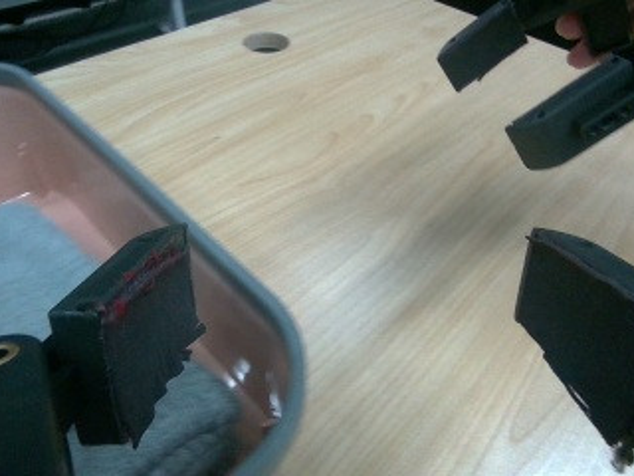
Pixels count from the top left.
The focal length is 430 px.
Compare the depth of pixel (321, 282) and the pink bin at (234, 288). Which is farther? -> My answer is pixel (321, 282).
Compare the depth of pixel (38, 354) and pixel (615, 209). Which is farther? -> My answer is pixel (615, 209).
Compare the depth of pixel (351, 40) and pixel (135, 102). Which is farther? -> My answer is pixel (351, 40).
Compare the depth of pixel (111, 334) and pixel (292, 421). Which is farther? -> My answer is pixel (292, 421).
